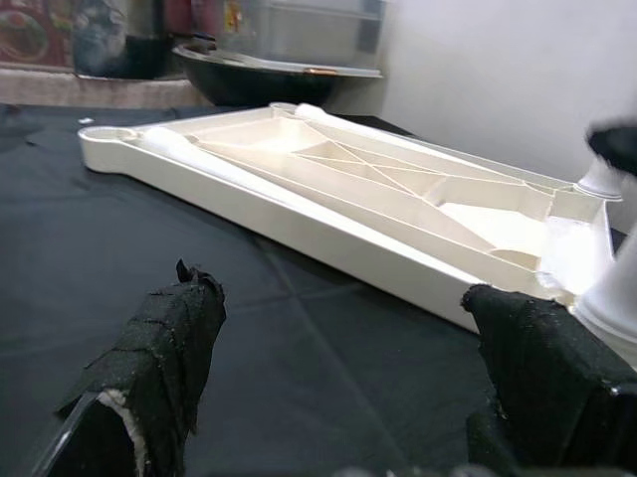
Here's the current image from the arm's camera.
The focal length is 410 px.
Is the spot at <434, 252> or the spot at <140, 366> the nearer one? the spot at <140, 366>
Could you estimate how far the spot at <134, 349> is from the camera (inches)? 2.7 in
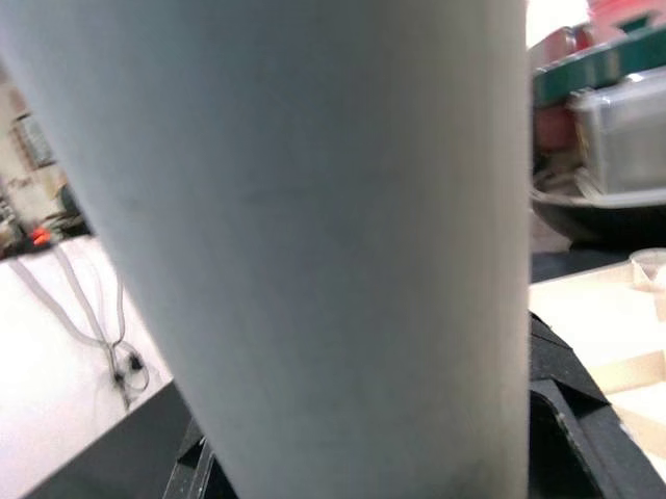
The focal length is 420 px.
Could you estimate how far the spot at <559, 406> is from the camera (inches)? 2.5 in
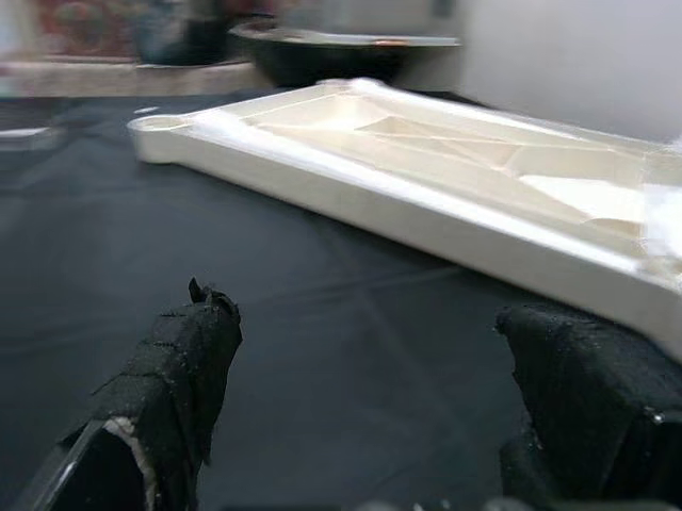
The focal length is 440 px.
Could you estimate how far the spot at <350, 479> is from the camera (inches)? 6.5 in
